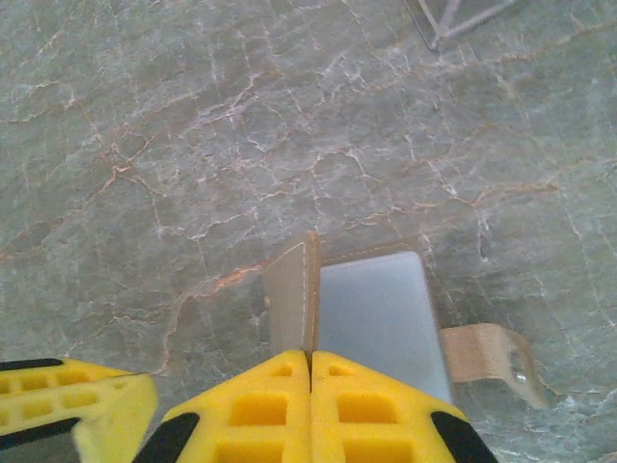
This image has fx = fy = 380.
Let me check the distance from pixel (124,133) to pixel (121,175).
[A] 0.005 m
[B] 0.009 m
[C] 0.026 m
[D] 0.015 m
C
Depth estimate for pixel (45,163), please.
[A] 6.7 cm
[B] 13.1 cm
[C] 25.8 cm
C
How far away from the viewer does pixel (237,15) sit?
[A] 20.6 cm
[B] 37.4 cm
A
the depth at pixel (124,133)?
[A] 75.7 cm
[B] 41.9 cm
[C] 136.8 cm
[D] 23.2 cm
D
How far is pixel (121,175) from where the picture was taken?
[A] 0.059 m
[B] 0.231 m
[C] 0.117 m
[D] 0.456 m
B
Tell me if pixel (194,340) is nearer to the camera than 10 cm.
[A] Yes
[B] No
B
